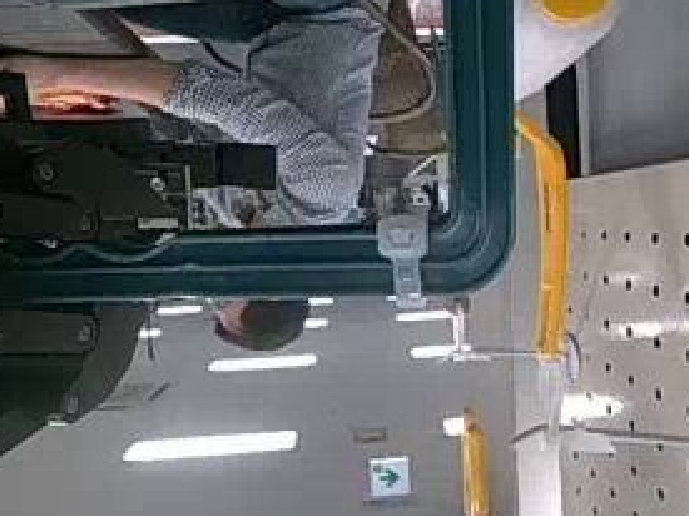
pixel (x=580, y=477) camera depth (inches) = 15.6
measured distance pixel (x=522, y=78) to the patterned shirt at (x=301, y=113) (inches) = 34.1
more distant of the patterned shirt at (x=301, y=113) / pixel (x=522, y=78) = patterned shirt at (x=301, y=113)
